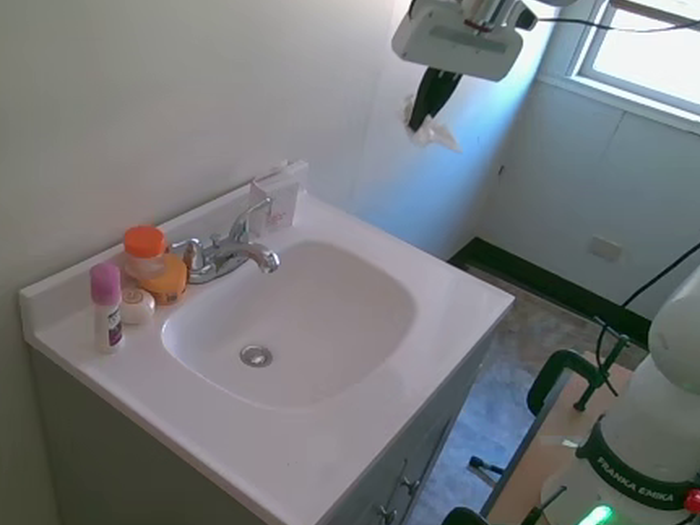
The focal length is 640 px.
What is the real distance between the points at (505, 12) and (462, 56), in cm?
7.6
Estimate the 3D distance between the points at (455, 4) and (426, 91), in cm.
12.1
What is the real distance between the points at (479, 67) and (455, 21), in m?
0.092
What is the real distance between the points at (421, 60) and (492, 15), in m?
0.102
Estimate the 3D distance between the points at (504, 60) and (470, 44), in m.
0.073
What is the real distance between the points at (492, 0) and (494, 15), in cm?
1.9
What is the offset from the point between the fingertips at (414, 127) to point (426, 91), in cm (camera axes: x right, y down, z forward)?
0.6, -3.4, -5.1
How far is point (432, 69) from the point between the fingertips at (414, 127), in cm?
9.4
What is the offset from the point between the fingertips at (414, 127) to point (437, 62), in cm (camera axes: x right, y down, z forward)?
1.1, -5.5, -9.7
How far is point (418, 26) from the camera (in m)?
0.831
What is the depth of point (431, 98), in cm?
93.3
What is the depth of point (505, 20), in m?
0.844
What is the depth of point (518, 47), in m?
0.905
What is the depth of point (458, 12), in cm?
83.9
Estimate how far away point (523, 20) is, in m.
0.863
